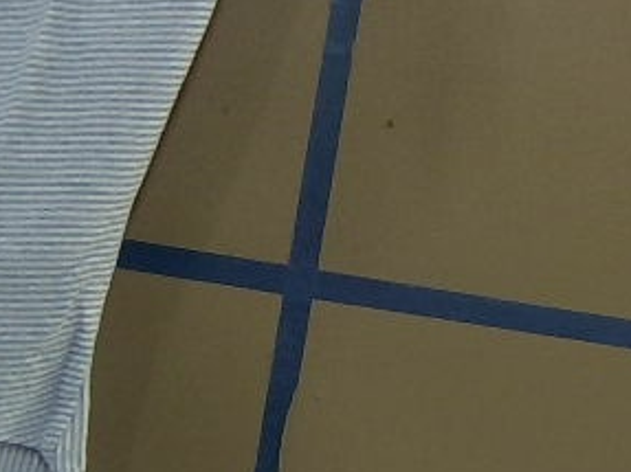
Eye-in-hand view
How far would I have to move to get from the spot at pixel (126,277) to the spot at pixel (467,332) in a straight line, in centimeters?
Around 11.5 centimeters.

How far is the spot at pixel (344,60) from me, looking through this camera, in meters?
Around 0.340 meters.

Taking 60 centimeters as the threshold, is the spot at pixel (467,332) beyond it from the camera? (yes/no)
No.

